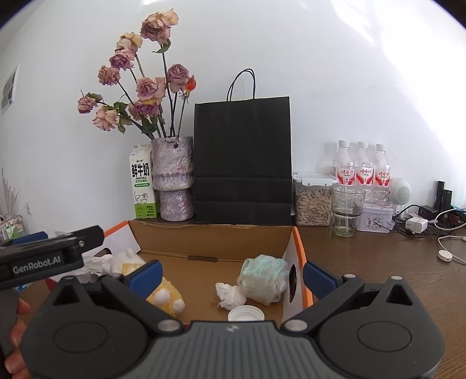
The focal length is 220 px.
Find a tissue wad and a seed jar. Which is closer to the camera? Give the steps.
Tissue wad: at (230, 296), depth ~ 26.4 cm
Seed jar: at (313, 204), depth ~ 52.7 cm
Comparison: 26.4 < 52.7
Answer: tissue wad
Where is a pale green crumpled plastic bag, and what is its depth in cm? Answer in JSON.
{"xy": [262, 280], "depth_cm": 25.6}
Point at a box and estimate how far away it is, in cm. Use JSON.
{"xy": [210, 239], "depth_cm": 38.8}
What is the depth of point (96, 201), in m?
0.821
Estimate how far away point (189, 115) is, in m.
0.634
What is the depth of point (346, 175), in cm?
53.2
